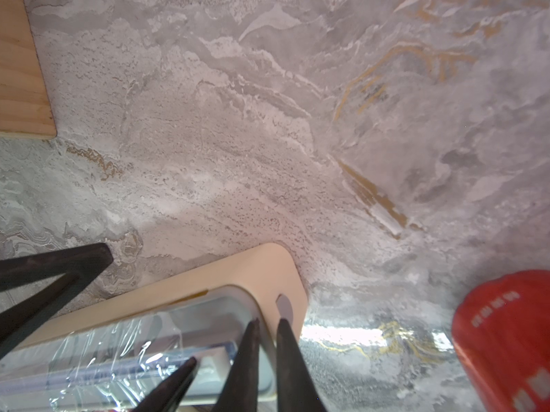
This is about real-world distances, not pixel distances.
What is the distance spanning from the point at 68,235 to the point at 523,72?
349 mm

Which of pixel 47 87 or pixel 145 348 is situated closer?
pixel 145 348

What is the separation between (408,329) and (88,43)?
301mm

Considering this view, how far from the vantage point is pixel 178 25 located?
154 mm

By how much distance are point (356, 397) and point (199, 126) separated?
0.199 m

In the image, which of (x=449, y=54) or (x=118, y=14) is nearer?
(x=449, y=54)

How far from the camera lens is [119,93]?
17.8 cm

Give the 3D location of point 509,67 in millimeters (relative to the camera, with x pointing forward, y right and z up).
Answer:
(108, 106, 58)

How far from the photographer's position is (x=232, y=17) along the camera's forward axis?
142 mm

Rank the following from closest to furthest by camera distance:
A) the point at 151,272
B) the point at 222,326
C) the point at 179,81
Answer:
the point at 222,326
the point at 179,81
the point at 151,272

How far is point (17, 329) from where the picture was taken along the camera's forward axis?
3.93 inches

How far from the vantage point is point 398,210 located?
0.130m

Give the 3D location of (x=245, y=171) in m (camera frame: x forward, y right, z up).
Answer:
(0.155, -0.020, 0.022)

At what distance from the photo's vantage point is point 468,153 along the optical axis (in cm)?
11.7

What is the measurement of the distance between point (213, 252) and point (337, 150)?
0.110 metres

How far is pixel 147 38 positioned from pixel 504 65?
212mm

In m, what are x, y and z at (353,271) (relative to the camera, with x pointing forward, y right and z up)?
(0.143, 0.047, -0.037)

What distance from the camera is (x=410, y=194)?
127mm

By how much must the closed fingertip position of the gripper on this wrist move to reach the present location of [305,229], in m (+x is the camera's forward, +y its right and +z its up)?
(0.052, 0.023, 0.035)

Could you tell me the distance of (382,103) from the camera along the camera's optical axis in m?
0.125

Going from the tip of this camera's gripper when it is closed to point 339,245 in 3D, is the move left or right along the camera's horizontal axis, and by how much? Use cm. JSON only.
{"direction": "right", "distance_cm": 4.2}

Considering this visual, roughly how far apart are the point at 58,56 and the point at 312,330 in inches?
11.67

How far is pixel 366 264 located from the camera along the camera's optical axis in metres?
0.140

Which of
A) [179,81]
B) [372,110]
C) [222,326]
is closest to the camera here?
[222,326]

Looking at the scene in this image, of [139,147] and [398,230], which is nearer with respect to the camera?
[398,230]

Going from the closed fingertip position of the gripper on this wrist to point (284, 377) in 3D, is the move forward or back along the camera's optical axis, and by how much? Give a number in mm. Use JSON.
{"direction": "back", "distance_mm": 27}

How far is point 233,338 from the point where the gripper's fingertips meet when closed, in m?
0.015
